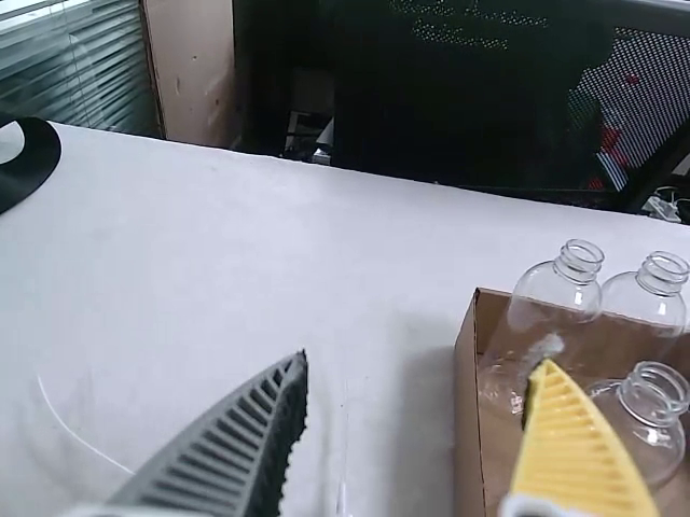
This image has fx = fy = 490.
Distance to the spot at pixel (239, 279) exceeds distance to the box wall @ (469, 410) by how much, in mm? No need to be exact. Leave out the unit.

133

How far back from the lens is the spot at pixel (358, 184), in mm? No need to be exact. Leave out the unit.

560

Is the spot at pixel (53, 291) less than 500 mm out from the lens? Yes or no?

yes

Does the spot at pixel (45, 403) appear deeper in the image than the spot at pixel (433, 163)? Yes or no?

no

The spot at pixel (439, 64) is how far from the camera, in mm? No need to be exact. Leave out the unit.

624

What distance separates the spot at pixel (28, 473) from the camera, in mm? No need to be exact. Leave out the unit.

274

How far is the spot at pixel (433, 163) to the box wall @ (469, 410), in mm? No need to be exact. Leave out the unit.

496

